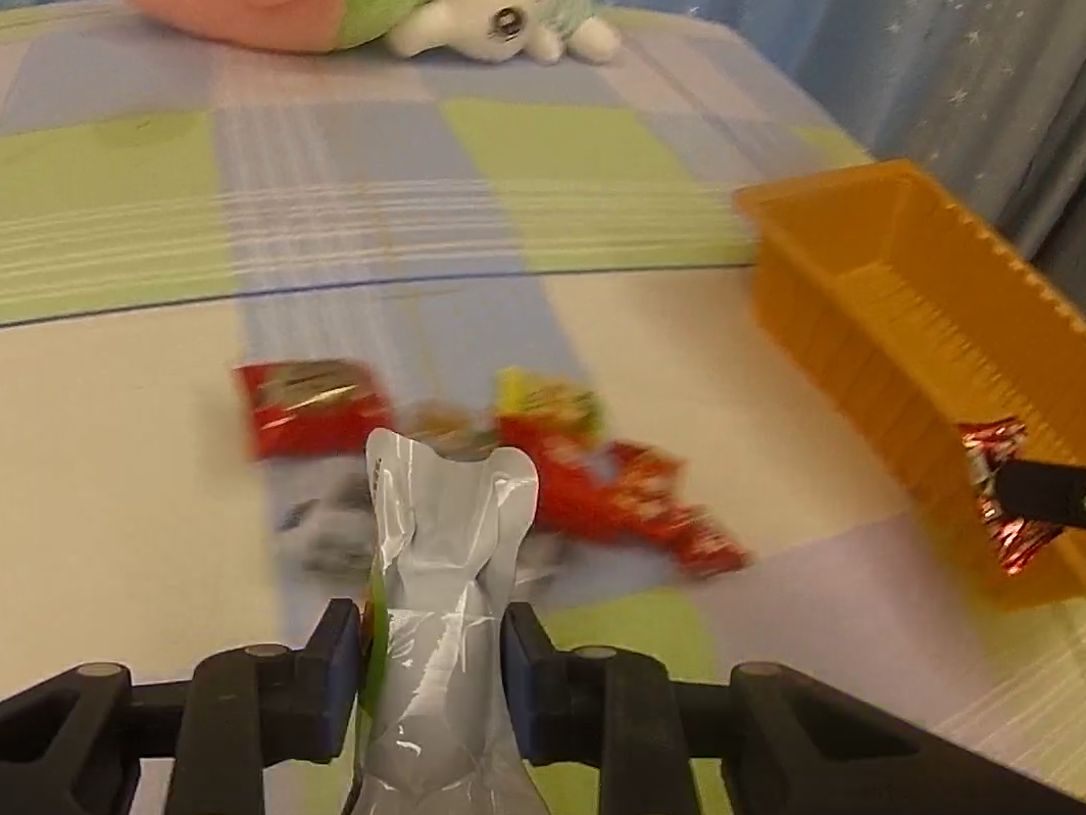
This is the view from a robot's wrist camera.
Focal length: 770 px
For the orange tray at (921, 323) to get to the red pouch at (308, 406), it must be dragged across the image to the left.
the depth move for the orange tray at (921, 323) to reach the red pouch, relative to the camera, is closer
